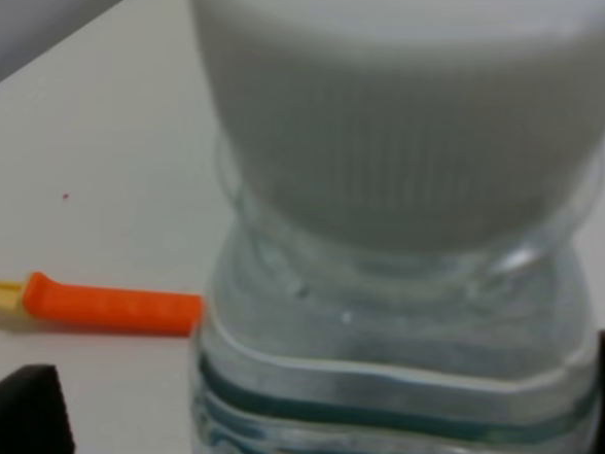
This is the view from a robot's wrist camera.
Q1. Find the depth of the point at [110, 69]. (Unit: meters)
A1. 0.295 m

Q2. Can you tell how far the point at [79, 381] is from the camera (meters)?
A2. 0.178 m

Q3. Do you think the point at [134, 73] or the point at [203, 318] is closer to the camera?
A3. The point at [203, 318]

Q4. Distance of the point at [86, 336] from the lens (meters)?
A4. 0.188 m

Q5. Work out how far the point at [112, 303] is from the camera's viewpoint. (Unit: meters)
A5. 0.189 m

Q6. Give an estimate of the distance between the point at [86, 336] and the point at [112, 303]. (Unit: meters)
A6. 0.012 m

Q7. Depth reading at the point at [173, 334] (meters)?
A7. 0.187 m

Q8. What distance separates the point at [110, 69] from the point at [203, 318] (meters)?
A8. 0.159 m

